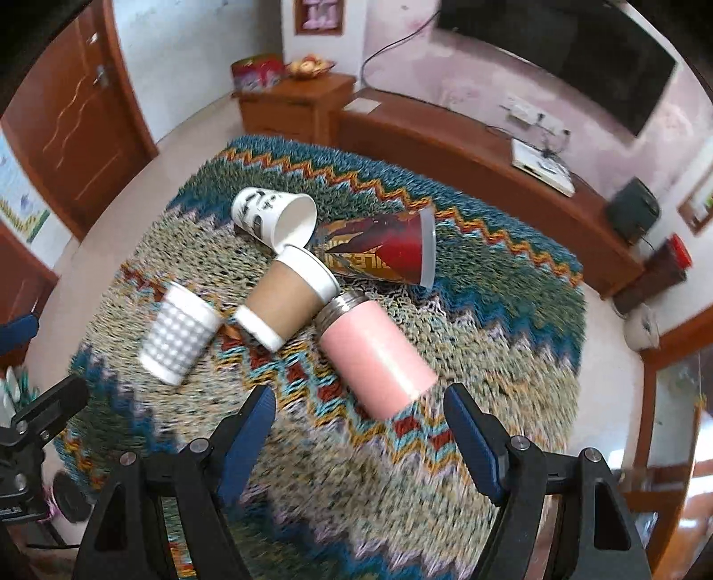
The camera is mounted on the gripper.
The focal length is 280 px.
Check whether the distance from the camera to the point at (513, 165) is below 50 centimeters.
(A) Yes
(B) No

B

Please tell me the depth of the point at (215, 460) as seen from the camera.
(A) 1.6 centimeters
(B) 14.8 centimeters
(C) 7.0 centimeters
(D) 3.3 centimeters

C

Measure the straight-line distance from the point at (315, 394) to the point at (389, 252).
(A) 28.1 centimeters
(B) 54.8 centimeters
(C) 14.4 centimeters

C

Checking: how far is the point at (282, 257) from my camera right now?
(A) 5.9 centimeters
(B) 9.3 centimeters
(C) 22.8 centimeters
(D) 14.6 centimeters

C

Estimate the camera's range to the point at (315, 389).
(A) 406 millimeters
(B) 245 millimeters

B

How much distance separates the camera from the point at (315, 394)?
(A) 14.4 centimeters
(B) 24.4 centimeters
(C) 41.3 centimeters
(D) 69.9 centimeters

B

